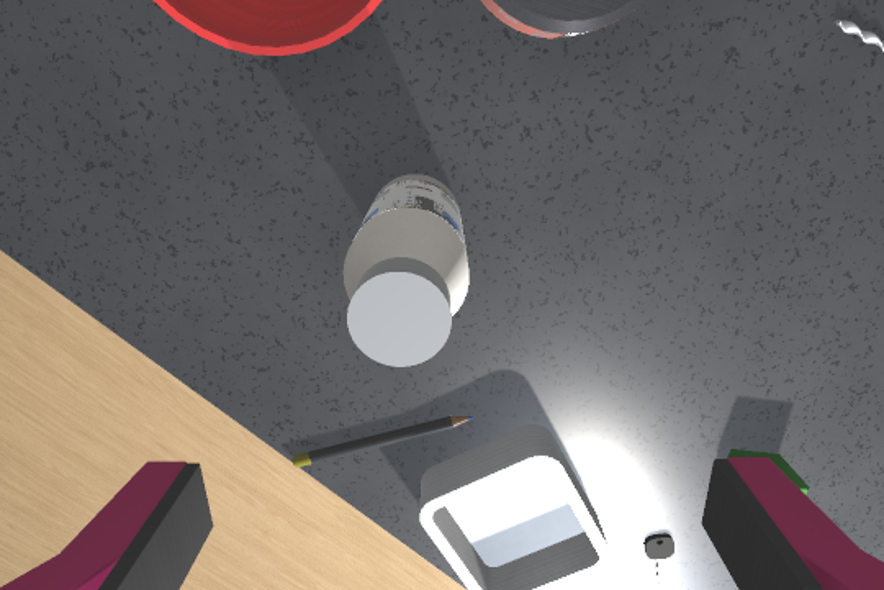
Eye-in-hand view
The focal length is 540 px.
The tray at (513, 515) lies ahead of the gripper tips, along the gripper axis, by 19 cm.
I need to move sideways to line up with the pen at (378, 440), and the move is 4 cm to the left.
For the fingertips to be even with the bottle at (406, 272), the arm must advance 7 cm.
